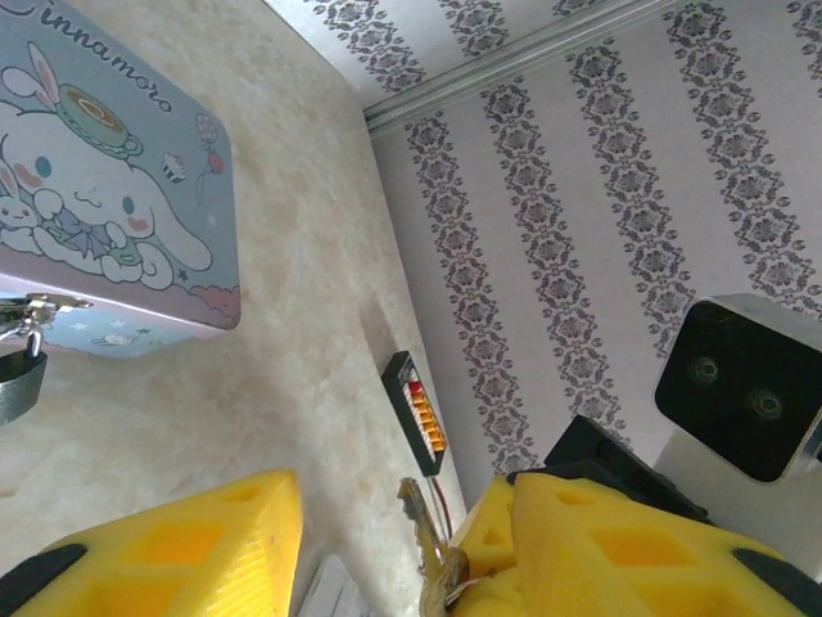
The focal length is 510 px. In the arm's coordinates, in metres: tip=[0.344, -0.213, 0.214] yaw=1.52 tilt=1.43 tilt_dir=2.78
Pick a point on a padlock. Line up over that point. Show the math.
Padlock: pixel (19, 379)
Where the gripper would land: left of the picture
Gap right in the picture ≈ -0.003 m
Gap up in the picture ≈ 0.077 m
Picture right, in the arm's axes = (cos(yaw), sin(yaw)) = (cos(1.52), sin(1.52)) = (0.051, 0.999)
Picture up, in the arm's axes = (-sin(yaw), cos(yaw)) = (-0.999, 0.051)
Move = gap right × picture right + gap up × picture up = -0.003 × (0.051, 0.999) + 0.077 × (-0.999, 0.051) = (-0.077, 0.001) m
Target = tip + move = (0.344, -0.213) + (-0.077, 0.001) = (0.267, -0.212) m
Distance to move = √((-0.077)² + 0.001²) = 0.077 m
Lined up to begin with (within 0.02 m)? 0.077 ≥ 0.02, so no
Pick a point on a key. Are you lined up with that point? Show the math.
Key: pixel (430, 540)
Where the gripper would land: left of the picture
Gap right in the picture ≈ 0.016 m
Gap up in the picture ≈ -0.002 m
Picture right, in the arm's axes = (cos(yaw), sin(yaw)) = (cos(1.52), sin(1.52)) = (0.051, 0.999)
Picture up, in the arm's axes = (-sin(yaw), cos(yaw)) = (-0.999, 0.051)
Move = gap right × picture right + gap up × picture up = 0.016 × (0.051, 0.999) + (-0.002) × (-0.999, 0.051) = (0.003, 0.016) m
Target = tip + move = (0.344, -0.213) + (0.003, 0.016) = (0.347, -0.197) m
Distance to move = √(0.003² + 0.016²) = 0.016 m
Lined up (within 0.02 m)? 0.016 < 0.02, so yes
